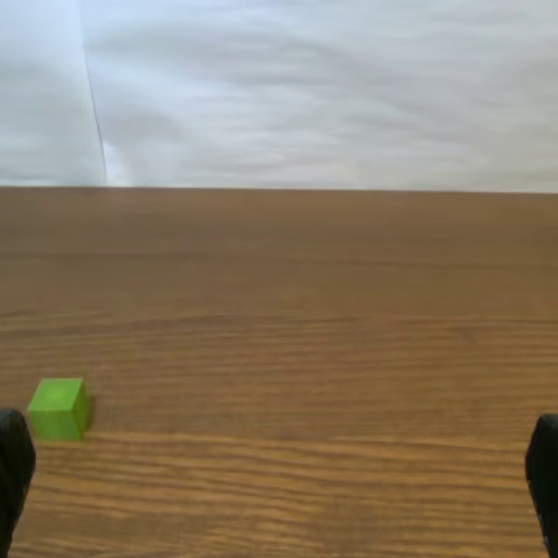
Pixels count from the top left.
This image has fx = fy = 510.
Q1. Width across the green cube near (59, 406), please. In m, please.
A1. 0.035 metres

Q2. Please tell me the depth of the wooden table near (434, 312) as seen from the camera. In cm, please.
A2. 41.4 centimetres

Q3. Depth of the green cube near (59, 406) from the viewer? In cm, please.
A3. 29.4 centimetres

